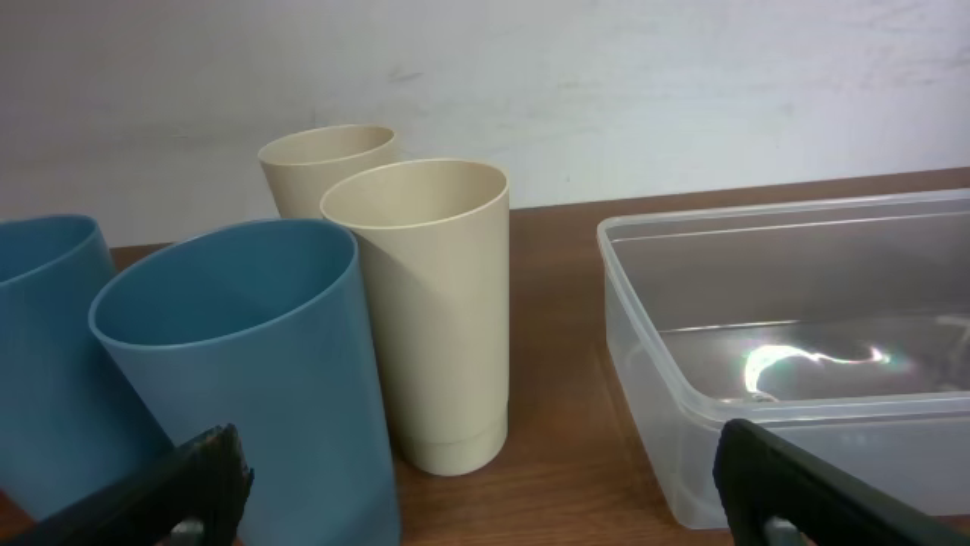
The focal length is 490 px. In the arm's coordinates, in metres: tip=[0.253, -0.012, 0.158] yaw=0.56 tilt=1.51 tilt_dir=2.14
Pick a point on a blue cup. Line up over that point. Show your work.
Blue cup: at (234, 346)
Going straight down, the gripper lands: below the image
Offset right in the image ≈ -0.083 m
Offset up in the image ≈ 0.060 m
Image right, in the arm's axes = (cos(yaw), sin(yaw)) = (cos(0.56), sin(0.56)) = (0.847, 0.531)
Image up, in the arm's axes = (-sin(yaw), cos(yaw)) = (-0.531, 0.847)
Move = offset right * image right + offset up * image up = -0.083 * (0.847, 0.531) + 0.060 * (-0.531, 0.847) = (-0.102, 0.007) m
New position = tip + move = (0.253, -0.012) + (-0.102, 0.007) = (0.151, -0.005) m
Distance to move = sqrt((-0.102)^2 + 0.007^2) = 0.102 m
Lined up to begin with (within 0.02 m)? 0.102 >= 0.02, so no
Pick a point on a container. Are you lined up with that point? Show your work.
Container: at (422, 210)
Going straight down, the gripper lands: below the image
Offset right in the image ≈ -0.041 m
Offset up in the image ≈ 0.205 m
Image right, in the arm's axes = (cos(yaw), sin(yaw)) = (cos(0.56), sin(0.56)) = (0.847, 0.531)
Image up, in the arm's axes = (-sin(yaw), cos(yaw)) = (-0.531, 0.847)
Move = offset right * image right + offset up * image up = -0.041 * (0.847, 0.531) + 0.205 * (-0.531, 0.847) = (-0.144, 0.152) m
New position = tip + move = (0.253, -0.012) + (-0.144, 0.152) = (0.109, 0.140) m
Distance to move = sqrt((-0.144)^2 + 0.152^2) = 0.209 m
Lined up (within 0.02 m)? 0.209 >= 0.02, so no
